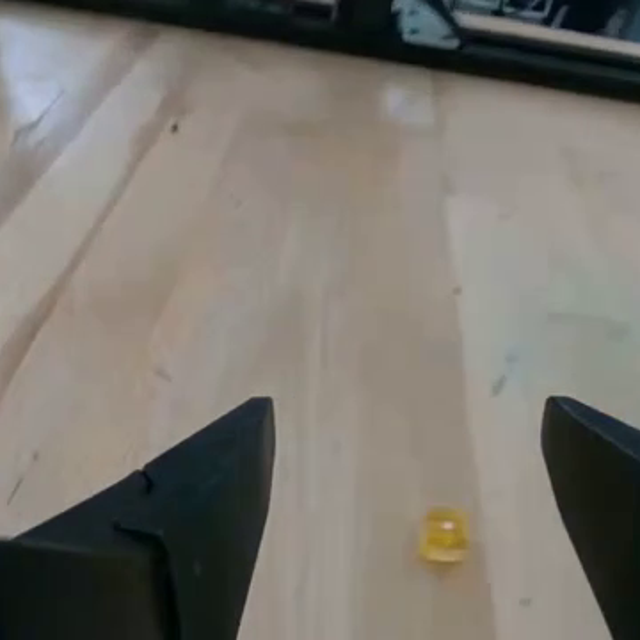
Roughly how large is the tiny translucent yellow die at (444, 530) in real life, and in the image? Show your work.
Physical size ≈ 1.8 cm
Endpoints: (444, 507), (444, 562)
Size in the image = 562 - 507 = 55 px
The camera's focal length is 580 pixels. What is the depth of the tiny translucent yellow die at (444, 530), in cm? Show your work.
Distance from the camera = focal length * physical size / size in the image = 580 * 1.8 / 55 = 19.0 cm
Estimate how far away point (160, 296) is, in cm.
26.9
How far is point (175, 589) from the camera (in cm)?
6.2
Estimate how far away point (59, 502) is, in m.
0.19
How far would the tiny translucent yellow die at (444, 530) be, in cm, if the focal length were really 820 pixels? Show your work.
Distance from the camera = focal length * physical size / size in the image = 820 * 1.8 / 55 = 26.8 cm
